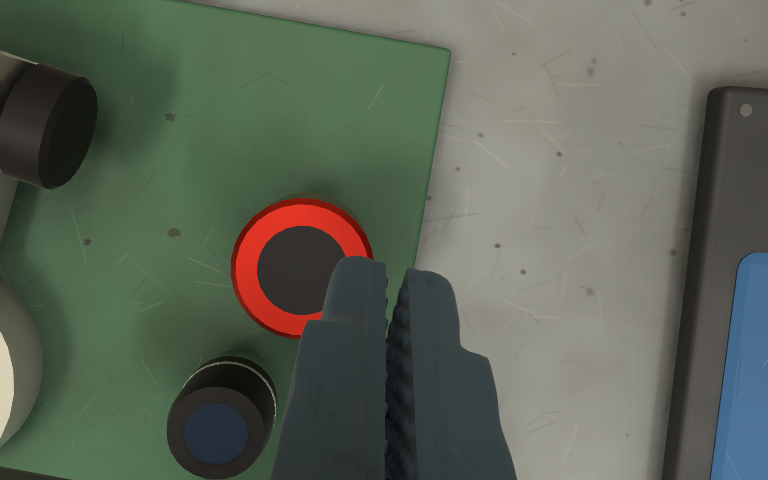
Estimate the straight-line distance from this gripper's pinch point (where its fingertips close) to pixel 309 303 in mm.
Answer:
85

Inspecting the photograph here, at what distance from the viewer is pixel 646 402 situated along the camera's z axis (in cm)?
31.9

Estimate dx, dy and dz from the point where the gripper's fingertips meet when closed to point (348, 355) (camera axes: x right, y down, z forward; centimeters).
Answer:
(-0.6, 0.4, -4.1)

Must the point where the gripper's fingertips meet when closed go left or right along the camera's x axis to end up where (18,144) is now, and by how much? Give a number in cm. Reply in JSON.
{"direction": "left", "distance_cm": 12.0}

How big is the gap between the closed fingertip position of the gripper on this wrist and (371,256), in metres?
0.08

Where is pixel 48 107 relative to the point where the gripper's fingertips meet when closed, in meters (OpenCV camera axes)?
(-0.110, -0.057, 0.077)

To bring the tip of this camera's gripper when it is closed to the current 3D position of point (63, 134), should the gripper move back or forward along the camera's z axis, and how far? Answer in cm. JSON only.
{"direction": "forward", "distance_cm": 8.8}

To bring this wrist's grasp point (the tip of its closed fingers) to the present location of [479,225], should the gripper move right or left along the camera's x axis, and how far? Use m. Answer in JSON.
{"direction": "right", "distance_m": 0.041}

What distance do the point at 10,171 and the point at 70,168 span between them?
0.02 meters

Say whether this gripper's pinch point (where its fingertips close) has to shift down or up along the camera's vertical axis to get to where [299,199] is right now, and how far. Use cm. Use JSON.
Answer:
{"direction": "up", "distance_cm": 2.7}

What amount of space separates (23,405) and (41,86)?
0.433 ft

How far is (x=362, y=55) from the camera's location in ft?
0.94

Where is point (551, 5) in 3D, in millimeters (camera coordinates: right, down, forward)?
(71, -99, 295)

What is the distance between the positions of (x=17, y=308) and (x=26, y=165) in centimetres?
8.0

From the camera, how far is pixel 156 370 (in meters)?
0.30

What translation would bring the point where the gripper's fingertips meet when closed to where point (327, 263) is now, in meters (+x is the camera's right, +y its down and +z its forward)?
(-0.019, -0.006, 0.080)

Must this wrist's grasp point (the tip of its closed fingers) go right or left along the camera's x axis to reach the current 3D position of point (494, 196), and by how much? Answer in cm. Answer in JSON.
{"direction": "right", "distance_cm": 4.7}

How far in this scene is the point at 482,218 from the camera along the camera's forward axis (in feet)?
1.00

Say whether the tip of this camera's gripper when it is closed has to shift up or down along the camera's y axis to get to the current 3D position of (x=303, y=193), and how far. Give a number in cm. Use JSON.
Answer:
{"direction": "up", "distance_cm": 3.1}

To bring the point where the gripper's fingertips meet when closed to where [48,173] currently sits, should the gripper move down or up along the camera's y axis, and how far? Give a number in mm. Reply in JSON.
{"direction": "up", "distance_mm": 36}
